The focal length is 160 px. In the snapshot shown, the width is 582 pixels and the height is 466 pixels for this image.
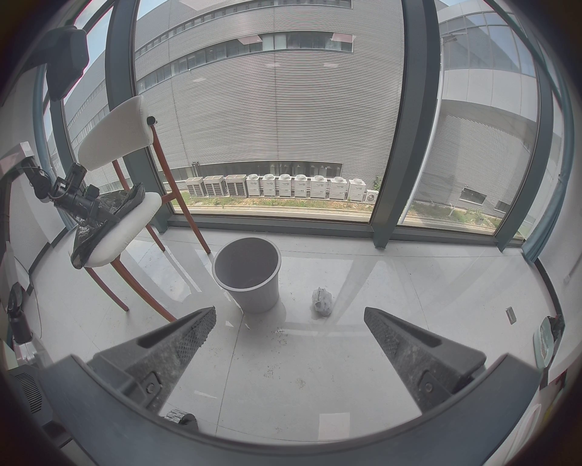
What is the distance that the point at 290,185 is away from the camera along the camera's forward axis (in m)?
0.735

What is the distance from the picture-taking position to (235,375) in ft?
1.046

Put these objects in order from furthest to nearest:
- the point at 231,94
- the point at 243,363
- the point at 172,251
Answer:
1. the point at 172,251
2. the point at 231,94
3. the point at 243,363

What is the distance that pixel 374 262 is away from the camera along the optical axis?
639mm

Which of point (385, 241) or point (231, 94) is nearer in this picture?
point (231, 94)

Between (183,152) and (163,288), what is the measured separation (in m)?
0.637

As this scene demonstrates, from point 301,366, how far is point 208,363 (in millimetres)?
259

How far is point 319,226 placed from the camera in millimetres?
781

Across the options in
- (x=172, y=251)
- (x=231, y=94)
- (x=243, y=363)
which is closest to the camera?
(x=243, y=363)

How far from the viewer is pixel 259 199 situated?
79.7 cm

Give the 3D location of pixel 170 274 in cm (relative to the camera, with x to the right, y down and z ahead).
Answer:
(-51.3, 17.4, 56.1)

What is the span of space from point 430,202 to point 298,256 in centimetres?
78.5

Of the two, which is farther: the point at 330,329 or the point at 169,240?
the point at 169,240

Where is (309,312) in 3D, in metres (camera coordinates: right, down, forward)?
(0.061, 0.253, 0.475)

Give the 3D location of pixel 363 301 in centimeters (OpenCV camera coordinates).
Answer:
(25.8, 24.0, 49.7)

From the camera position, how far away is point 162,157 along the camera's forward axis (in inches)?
14.69

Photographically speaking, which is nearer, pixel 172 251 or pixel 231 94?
pixel 231 94

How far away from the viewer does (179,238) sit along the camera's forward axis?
2.450 ft

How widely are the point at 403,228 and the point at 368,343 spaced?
2.153ft

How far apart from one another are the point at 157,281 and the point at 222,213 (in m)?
0.497

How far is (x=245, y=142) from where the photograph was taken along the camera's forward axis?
0.607 metres

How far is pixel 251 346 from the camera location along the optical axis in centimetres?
38.5

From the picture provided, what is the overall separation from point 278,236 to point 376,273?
479 mm
